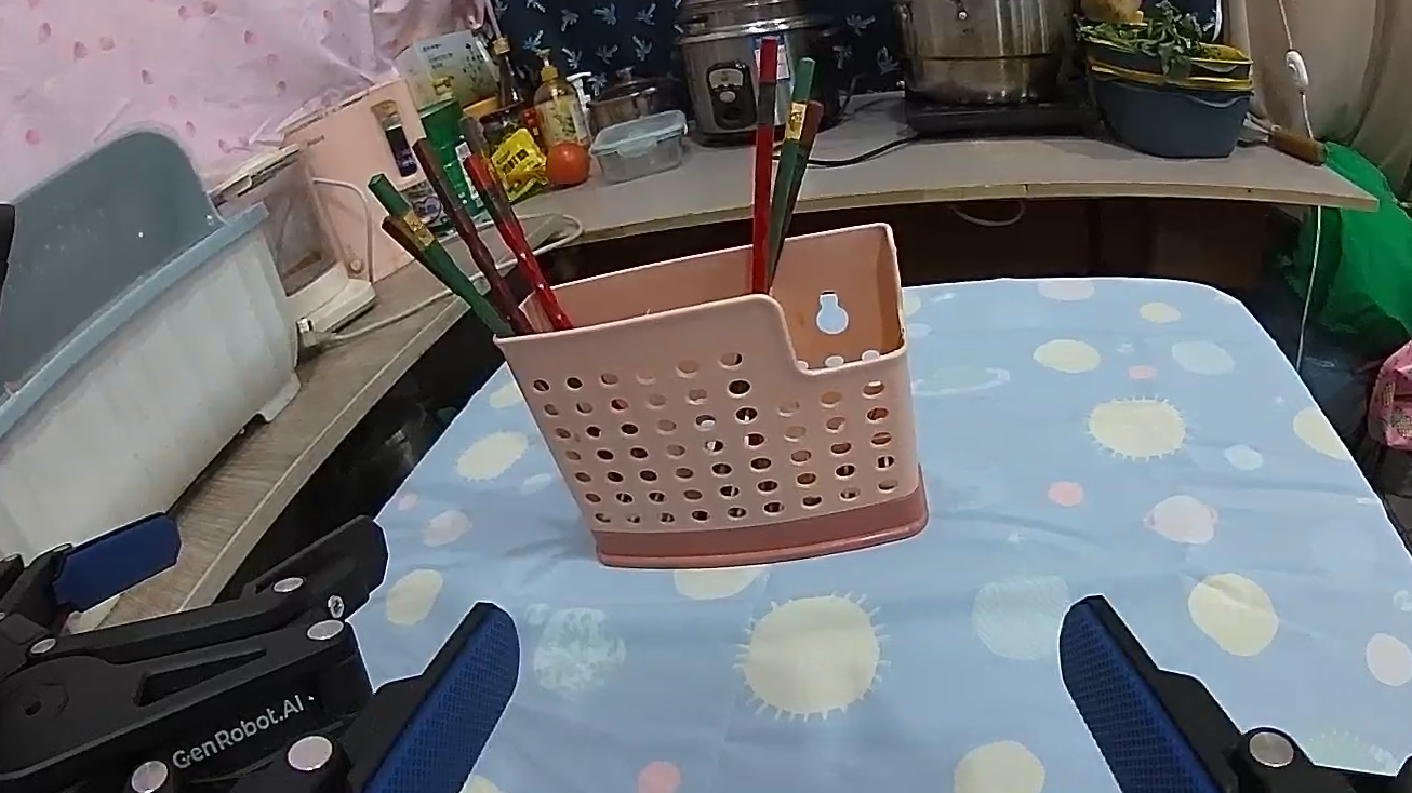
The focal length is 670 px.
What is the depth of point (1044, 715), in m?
0.241
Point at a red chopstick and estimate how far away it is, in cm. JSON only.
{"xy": [770, 45], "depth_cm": 24.8}
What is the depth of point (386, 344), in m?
0.552
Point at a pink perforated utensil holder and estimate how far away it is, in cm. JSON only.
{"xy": [716, 421], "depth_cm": 29.9}
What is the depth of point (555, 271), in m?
0.904
